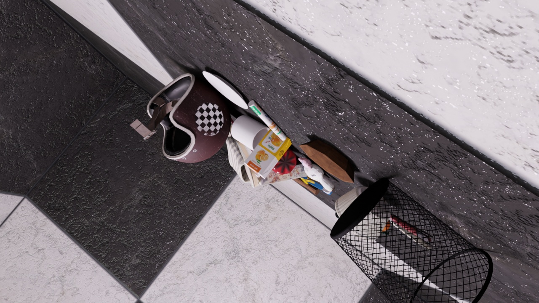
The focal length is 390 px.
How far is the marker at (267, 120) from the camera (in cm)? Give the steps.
Edge pixels: (249, 101), (285, 139)
Real size across the view ≈ 12.4 cm
Size in pixels = √((285 − 249)² + (139 − 101)²) = 52 px
Depth = focal length × real size / size in pixels = 390 × 12.4 / 52 = 93.0 cm
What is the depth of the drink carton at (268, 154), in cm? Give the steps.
Edge pixels: (287, 137), (257, 175)
Real size across the view ≈ 12.3 cm
Size in pixels = √((287 − 257)² + (175 − 137)²) = 48 px
Depth = focal length × real size / size in pixels = 390 × 12.3 / 48 = 99.9 cm
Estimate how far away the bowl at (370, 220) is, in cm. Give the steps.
Edge pixels: (337, 199), (385, 226)
Real size across the view ≈ 11.6 cm
Size in pixels = √((385 − 337)² + (226 − 199)²) = 55 px
Depth = focal length × real size / size in pixels = 390 × 11.6 / 55 = 82.3 cm
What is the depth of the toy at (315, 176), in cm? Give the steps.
Edge pixels: (298, 158), (333, 189)
Real size across the view ≈ 12.6 cm
Size in pixels = √((333 − 298)² + (189 − 158)²) = 47 px
Depth = focal length × real size / size in pixels = 390 × 12.6 / 47 = 104.6 cm
